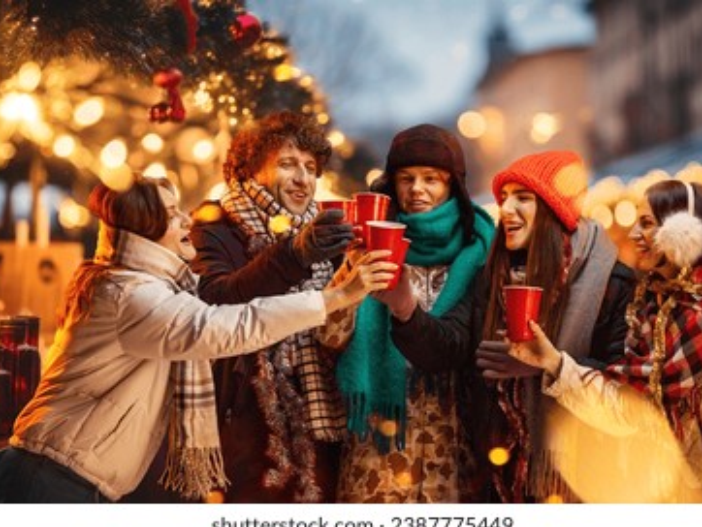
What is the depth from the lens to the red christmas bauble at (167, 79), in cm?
450.8
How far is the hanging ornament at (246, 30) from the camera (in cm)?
457.8
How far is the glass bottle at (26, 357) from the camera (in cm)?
435.7
